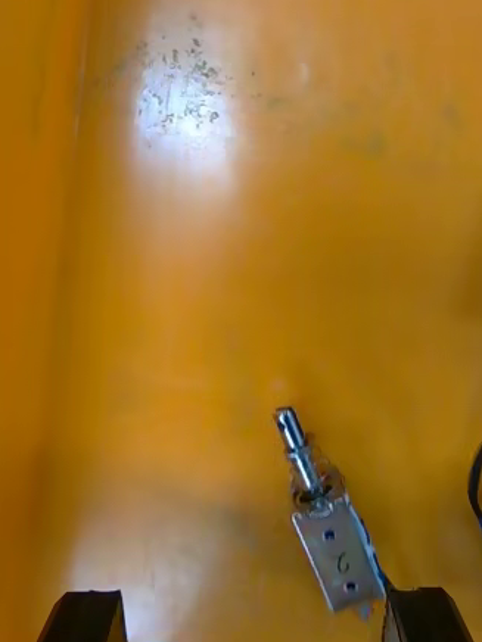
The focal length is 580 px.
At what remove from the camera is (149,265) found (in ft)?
0.455

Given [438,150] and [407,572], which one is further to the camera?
[407,572]

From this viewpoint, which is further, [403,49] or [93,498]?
[93,498]

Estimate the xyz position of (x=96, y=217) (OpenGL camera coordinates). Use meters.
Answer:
(-0.034, 0.024, -0.137)

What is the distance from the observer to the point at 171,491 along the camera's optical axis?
150mm

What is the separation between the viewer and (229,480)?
14.9cm

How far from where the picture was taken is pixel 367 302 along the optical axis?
139mm

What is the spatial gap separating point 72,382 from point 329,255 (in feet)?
0.230

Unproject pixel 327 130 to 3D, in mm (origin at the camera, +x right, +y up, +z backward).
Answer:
(20, 43, -132)

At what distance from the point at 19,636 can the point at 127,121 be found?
0.448ft

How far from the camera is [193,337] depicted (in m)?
0.142

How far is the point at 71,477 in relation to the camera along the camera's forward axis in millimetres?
149

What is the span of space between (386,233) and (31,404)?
9.4cm

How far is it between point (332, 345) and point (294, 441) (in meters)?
0.025

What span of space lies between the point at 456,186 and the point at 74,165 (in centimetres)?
8.8

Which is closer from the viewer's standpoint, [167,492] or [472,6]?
[472,6]

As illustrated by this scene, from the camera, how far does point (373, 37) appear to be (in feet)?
0.419

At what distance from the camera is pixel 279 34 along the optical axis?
12.8 centimetres

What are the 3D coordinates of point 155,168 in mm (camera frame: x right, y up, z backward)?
(-20, 35, -134)

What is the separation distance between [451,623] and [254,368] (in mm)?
72

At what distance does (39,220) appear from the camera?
129 mm
